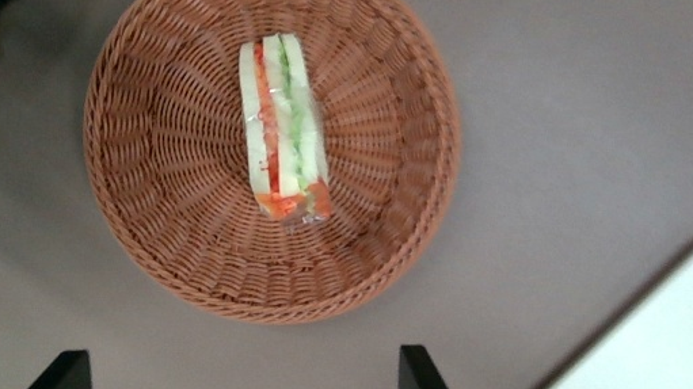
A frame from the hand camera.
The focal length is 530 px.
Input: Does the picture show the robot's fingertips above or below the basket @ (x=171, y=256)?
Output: The robot's fingertips appear below the basket @ (x=171, y=256) in the picture.
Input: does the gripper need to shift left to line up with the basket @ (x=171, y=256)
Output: Yes.
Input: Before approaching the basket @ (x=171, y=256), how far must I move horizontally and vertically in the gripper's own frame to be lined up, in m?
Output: The gripper should go 0.110 m to the left and 0.060 m down.
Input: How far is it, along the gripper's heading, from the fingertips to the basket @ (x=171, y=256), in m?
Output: About 0.278 m along the axis.
